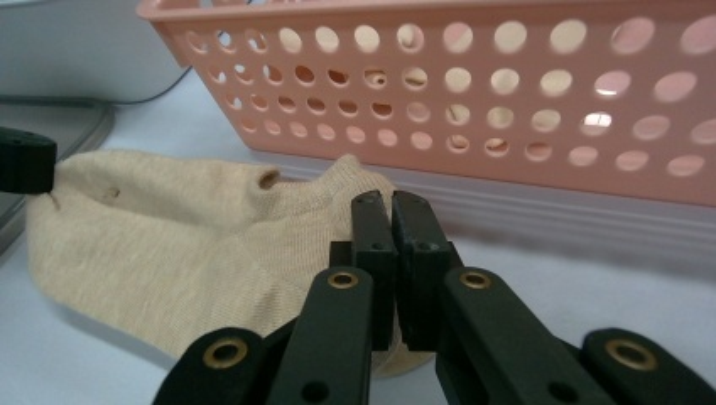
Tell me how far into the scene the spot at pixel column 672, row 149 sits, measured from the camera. approximately 11.9 cm
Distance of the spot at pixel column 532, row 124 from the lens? approximately 12.9 cm
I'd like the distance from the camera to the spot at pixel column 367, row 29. approximately 11.9 cm
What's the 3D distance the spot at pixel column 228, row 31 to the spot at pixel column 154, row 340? approximately 11.8 cm
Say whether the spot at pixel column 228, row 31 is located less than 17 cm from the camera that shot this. yes
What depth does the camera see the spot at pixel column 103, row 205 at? approximately 17.3 cm
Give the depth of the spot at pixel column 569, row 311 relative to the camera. approximately 12.4 cm
